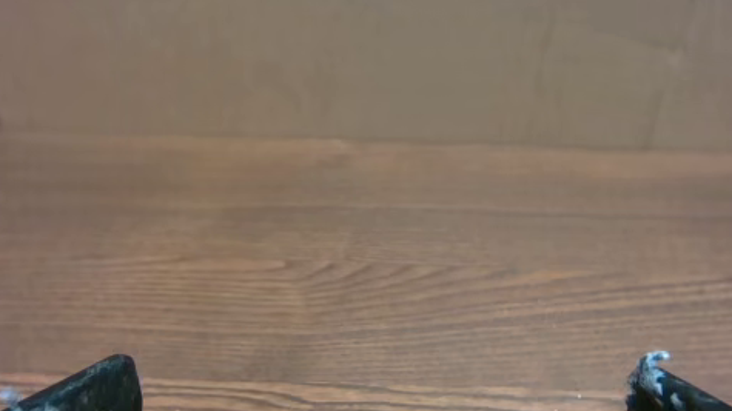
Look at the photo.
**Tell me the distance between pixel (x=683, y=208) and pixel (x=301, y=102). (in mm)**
434 millimeters.

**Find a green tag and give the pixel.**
Not found.

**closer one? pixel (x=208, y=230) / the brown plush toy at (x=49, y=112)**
Brown plush toy not found.

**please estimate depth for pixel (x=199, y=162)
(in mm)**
570 millimeters.

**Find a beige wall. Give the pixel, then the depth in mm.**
(x=358, y=25), 564 millimeters

